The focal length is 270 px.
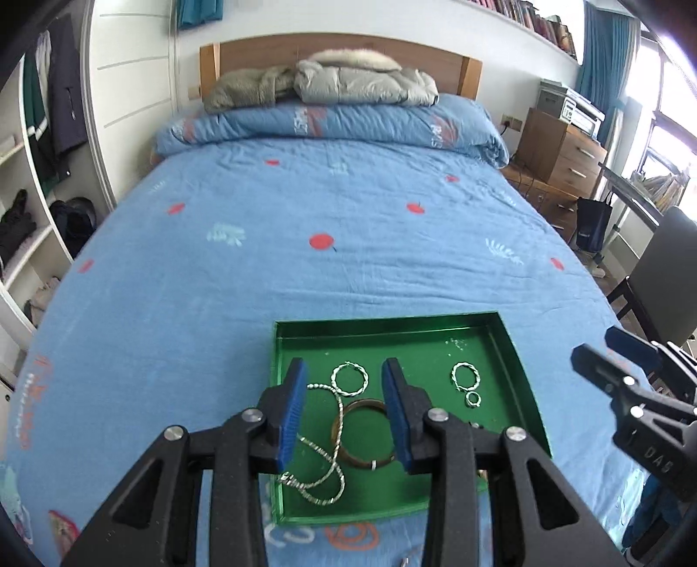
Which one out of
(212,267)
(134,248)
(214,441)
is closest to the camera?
(214,441)

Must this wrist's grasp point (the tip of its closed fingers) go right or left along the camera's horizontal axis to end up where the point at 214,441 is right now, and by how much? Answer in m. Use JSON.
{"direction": "left", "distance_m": 0.040}

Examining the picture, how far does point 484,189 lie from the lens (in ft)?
2.39

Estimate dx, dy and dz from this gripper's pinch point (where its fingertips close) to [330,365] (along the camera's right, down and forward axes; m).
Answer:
(-0.016, 0.047, 0.168)

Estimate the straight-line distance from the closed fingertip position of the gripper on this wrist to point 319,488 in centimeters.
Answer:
17.0

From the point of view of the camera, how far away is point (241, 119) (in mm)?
814

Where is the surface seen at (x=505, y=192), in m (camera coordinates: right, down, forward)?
(0.564, -0.356, 0.773)

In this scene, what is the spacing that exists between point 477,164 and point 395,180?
1.751 feet

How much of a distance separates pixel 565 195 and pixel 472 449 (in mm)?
1880

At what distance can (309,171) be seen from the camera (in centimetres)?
66.8

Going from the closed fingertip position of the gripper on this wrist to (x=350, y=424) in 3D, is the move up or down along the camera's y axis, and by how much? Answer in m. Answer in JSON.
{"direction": "down", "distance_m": 0.099}

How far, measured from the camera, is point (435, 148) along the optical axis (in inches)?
37.52

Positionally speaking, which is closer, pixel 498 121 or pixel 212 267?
pixel 212 267

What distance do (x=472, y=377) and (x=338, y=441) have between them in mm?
182

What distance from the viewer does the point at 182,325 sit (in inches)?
12.50

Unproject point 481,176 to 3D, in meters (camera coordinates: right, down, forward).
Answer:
(0.502, -0.430, 0.825)

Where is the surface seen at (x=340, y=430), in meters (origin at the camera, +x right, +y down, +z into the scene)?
(-0.004, 0.133, 0.238)

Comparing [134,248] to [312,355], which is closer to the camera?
[312,355]

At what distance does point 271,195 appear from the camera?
562mm

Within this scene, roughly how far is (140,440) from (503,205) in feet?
3.18

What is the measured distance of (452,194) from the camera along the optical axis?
65.9cm

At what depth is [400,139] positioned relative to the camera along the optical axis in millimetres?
913

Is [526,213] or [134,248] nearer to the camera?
[134,248]

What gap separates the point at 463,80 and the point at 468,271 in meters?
1.36

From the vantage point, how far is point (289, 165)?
698 mm

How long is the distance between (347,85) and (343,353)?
0.96 meters

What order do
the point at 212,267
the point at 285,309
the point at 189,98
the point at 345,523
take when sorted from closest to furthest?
1. the point at 345,523
2. the point at 285,309
3. the point at 212,267
4. the point at 189,98
